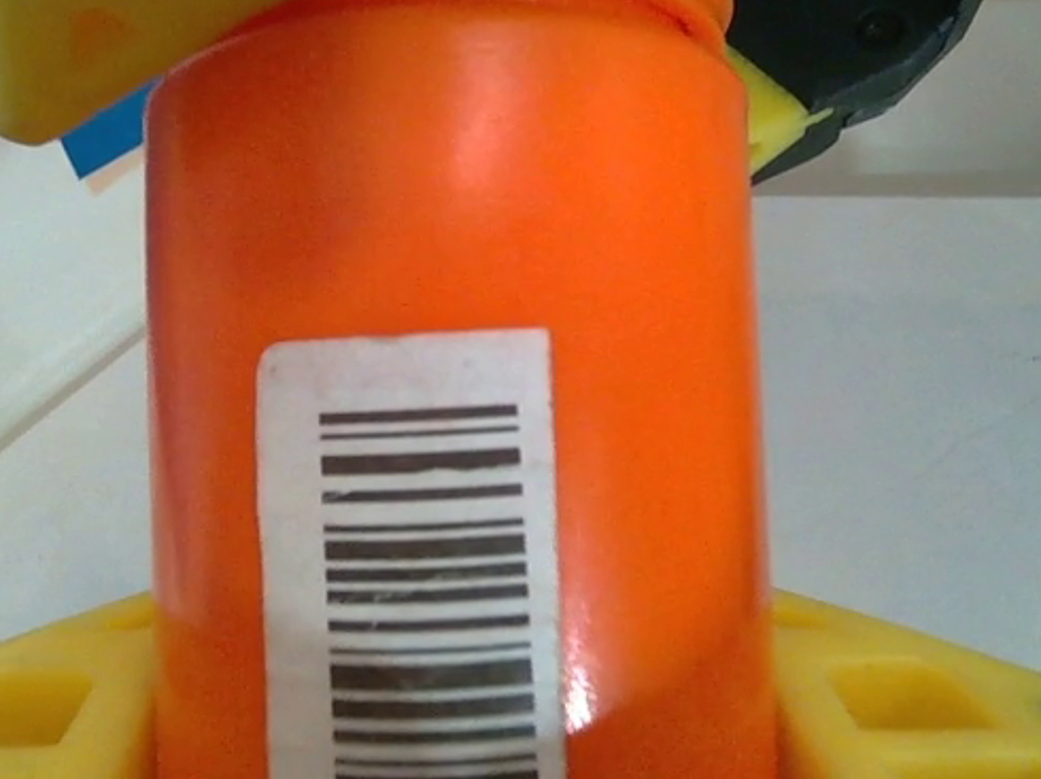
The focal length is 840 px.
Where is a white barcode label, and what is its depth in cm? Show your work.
Position in the image: (413, 567)
Opposite edges: (262, 584), (555, 574)
Size in pixels = sqrt((555 - 262)^2 + (584 - 574)^2) = 293 px
Actual size ≈ 1.9 cm
Distance = focal length * actual size / size in pixels = 840 * 1.9 / 293 = 5.4 cm
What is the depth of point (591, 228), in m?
0.053
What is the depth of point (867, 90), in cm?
11.1
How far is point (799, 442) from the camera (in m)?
0.409
